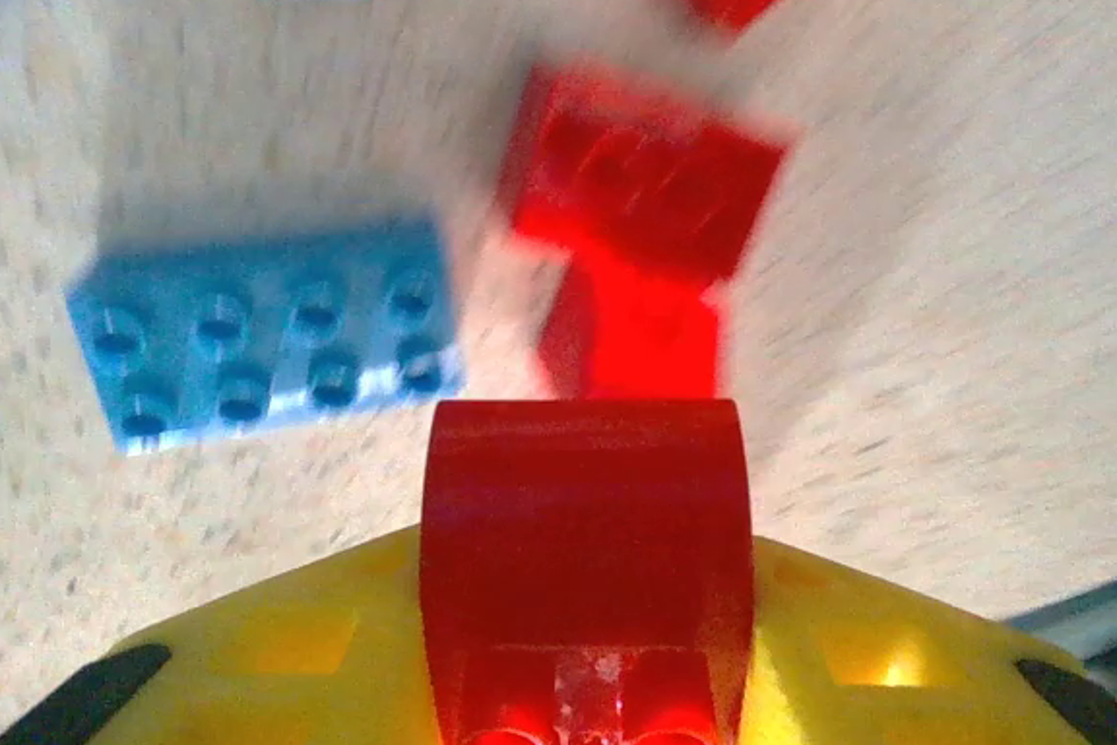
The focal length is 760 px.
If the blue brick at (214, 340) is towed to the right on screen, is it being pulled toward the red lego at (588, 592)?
Yes
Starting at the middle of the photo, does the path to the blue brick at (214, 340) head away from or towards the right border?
Away from
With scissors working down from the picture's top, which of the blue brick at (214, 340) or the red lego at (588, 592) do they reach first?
The blue brick
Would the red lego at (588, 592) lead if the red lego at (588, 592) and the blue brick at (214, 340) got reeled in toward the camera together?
Yes
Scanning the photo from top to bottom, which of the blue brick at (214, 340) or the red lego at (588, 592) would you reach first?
The blue brick
